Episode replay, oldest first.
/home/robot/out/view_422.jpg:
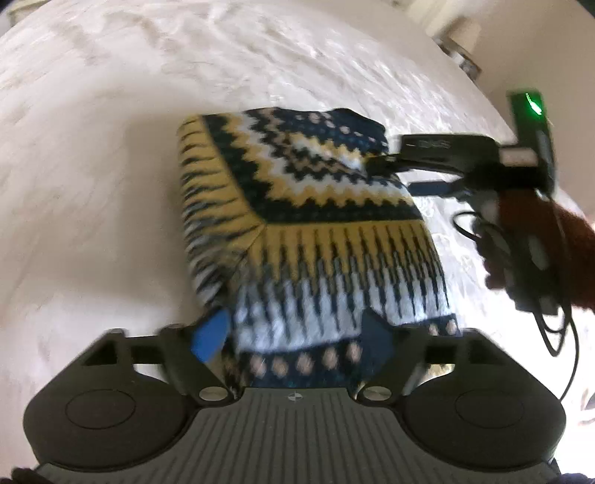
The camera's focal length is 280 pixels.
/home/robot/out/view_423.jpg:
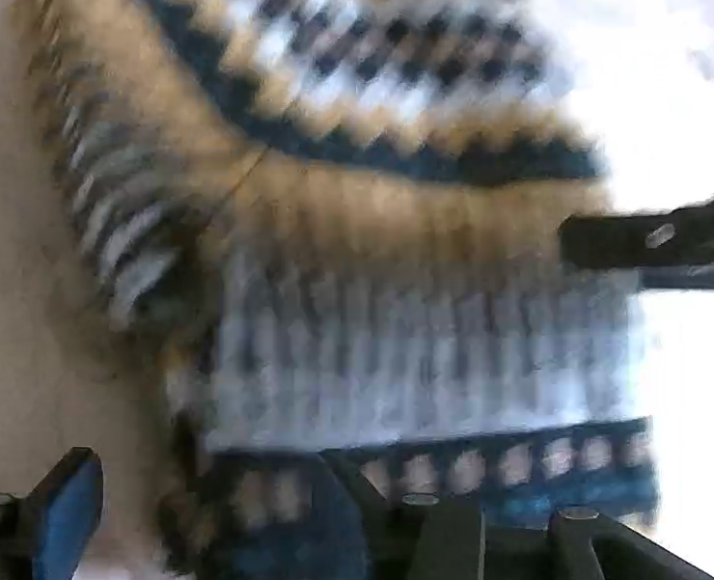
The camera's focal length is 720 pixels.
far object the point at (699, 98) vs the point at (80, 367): point at (699, 98)
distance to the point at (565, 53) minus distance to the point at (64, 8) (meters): 0.21
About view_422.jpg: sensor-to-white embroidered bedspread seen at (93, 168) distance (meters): 0.17
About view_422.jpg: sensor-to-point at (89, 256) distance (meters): 0.15
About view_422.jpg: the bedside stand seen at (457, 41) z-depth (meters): 1.19
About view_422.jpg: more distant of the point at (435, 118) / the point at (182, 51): point at (435, 118)
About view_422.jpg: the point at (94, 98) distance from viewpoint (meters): 0.20
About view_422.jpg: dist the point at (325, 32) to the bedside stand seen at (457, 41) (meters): 1.47
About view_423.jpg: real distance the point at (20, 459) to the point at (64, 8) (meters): 0.14
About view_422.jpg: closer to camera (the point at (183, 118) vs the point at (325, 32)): point at (183, 118)
